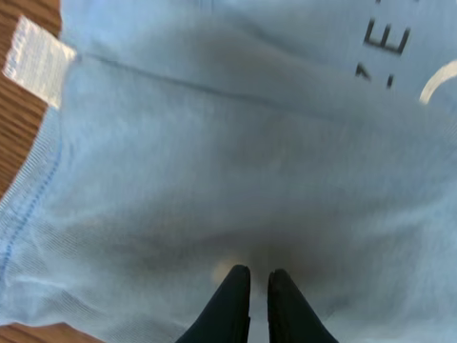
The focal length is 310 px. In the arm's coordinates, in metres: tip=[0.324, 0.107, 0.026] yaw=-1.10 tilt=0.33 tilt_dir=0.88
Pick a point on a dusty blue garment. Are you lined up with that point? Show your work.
Dusty blue garment: at (223, 156)
Going straight down, the gripper lands at: (267, 250)
Offset right in the image ≈ -0.018 m
Offset up in the image ≈ 0.036 m
Image right, in the arm's axes = (cos(yaw), sin(yaw)) = (cos(-1.10), sin(-1.10)) = (0.454, -0.891)
Image up, in the arm's axes = (-sin(yaw), cos(yaw)) = (0.891, 0.454)
Move = offset right × image right + offset up × image up = -0.018 × (0.454, -0.891) + 0.036 × (0.891, 0.454) = (0.024, 0.032) m
Goal = tip + move = (0.324, 0.107) + (0.024, 0.032) = (0.348, 0.139) m
Distance to move = √(0.024² + 0.032²) = 0.040 m
Lined up (within 0.02 m)? 0.040 ≥ 0.02, so no
